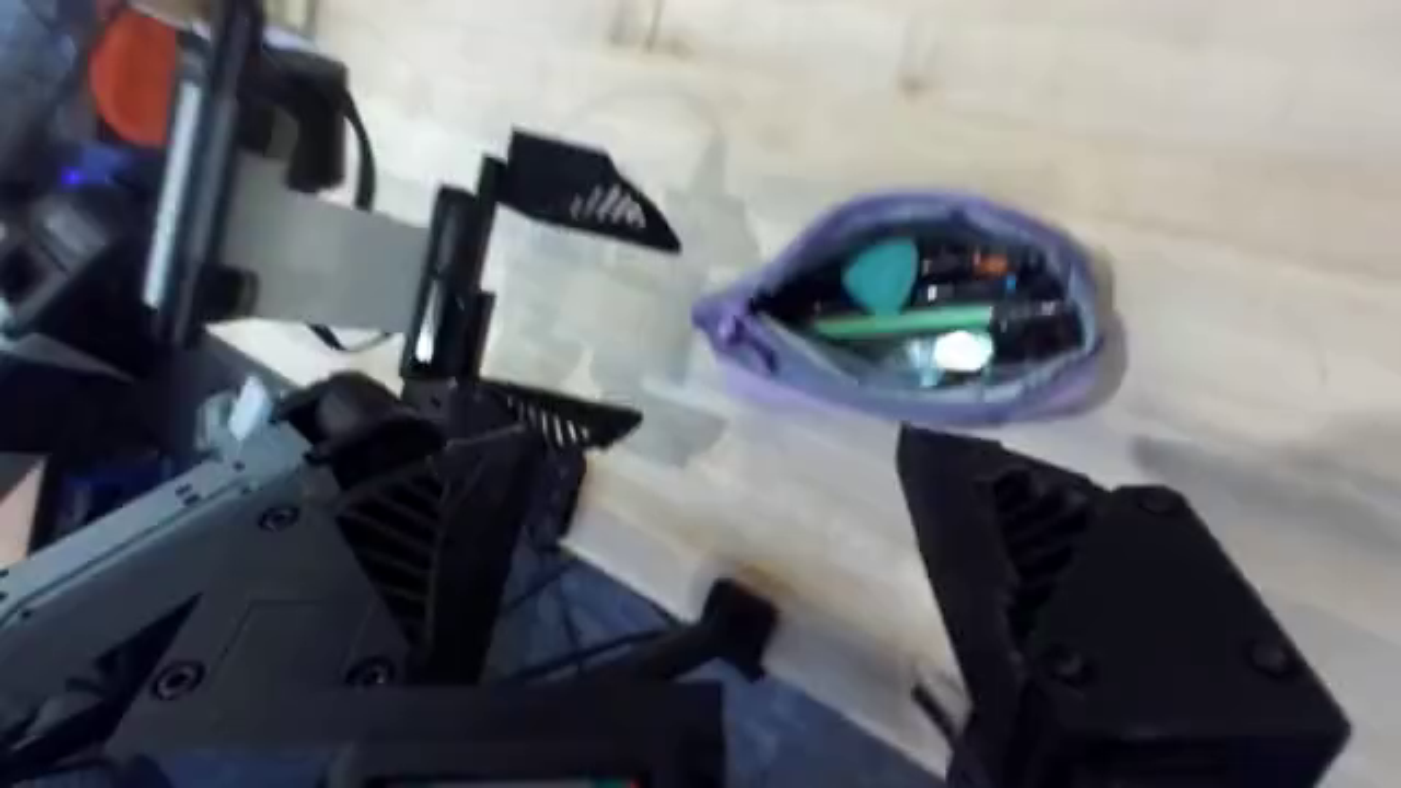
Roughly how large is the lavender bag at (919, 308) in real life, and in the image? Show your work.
True size ≈ 19.7 cm
Edge pixels: (695, 308), (1097, 308)
Size in pixels = 1097 - 695 = 402 px
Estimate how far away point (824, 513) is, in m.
0.481
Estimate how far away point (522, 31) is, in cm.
62.3
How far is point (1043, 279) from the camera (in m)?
0.390
